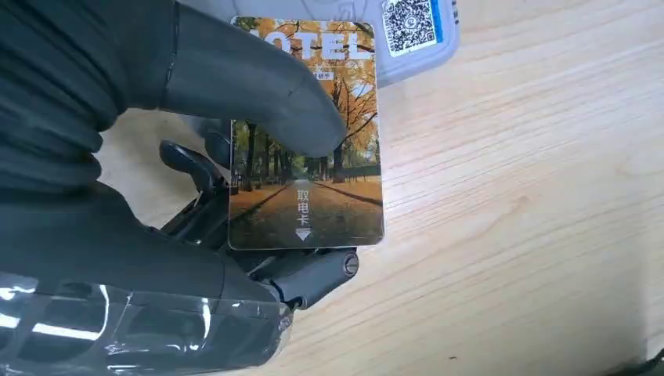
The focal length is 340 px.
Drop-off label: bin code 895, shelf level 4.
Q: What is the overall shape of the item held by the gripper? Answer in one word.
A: Rectangular
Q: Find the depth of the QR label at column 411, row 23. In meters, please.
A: Close to 0.140 metres.
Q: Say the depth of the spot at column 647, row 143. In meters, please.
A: 0.237 metres from the camera.
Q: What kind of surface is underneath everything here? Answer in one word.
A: Wood
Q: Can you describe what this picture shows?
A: A black robotic hand holds a hotel card with an autumn tree-lined path printed on it, above a light wood-grain surface.
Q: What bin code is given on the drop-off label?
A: The bin code is 895.
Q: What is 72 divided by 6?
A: It is 12.
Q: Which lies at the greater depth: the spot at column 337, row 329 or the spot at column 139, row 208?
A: My answer is the spot at column 337, row 329.
